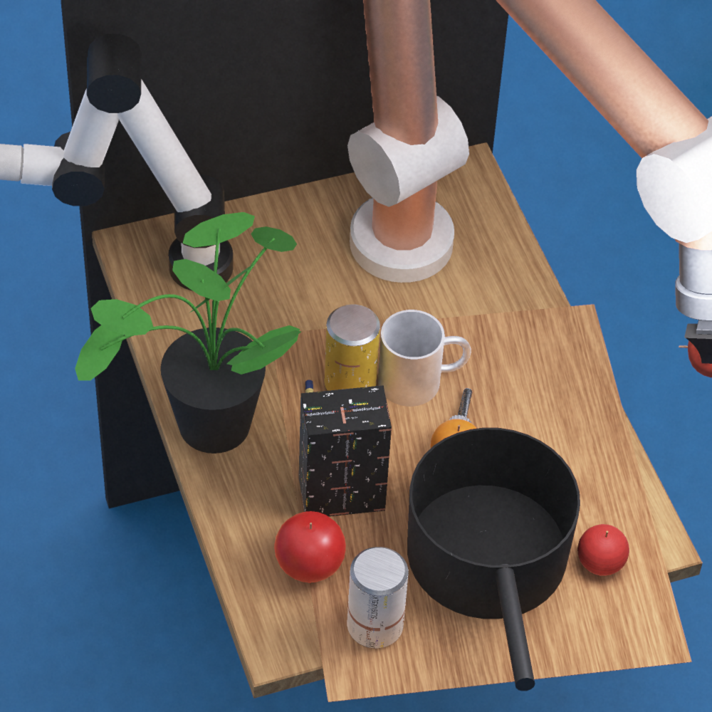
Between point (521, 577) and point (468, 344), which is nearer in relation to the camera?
point (521, 577)

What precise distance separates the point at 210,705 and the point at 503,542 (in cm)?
76.0

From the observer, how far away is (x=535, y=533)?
2.77 m

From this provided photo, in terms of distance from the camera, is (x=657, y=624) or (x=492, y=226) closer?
(x=657, y=624)

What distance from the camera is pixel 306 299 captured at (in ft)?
9.84

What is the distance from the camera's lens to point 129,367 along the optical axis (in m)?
3.31

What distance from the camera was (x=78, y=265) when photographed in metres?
3.87

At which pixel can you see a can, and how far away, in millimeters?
(352, 348), 2804 millimeters

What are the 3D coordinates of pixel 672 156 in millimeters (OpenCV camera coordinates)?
(334, -211, 2415)

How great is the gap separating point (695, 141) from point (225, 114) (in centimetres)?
76.4

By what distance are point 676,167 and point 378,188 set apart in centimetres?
59.0

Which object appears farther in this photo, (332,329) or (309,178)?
(309,178)

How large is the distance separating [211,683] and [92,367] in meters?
0.92

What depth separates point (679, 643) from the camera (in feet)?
8.82

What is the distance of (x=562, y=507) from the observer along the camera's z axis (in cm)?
274.7

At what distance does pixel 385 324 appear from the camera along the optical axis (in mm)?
2851

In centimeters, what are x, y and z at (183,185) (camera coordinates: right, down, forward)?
(-21.6, -21.3, 286.2)

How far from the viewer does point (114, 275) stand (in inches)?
118.60
